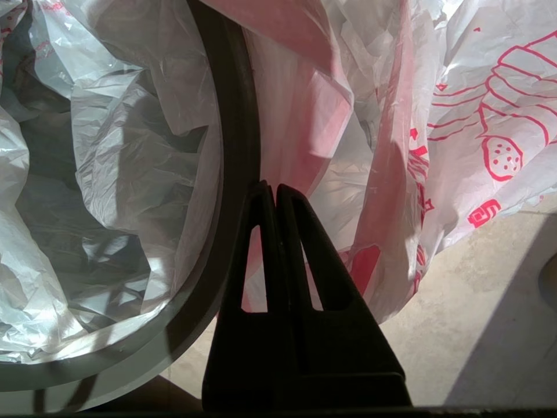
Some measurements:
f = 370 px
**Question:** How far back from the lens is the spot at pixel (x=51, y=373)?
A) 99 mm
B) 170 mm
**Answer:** B)

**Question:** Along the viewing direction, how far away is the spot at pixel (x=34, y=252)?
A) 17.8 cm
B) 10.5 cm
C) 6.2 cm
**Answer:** A)

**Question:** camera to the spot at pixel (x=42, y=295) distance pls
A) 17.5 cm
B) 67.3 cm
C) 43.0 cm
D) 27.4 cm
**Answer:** A)

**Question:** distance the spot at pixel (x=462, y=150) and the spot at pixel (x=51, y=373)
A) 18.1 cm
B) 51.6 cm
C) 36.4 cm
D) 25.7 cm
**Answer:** D)

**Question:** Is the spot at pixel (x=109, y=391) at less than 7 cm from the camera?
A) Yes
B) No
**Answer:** B)

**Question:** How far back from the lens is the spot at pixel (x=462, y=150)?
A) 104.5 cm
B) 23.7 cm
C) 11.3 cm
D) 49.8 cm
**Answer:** B)

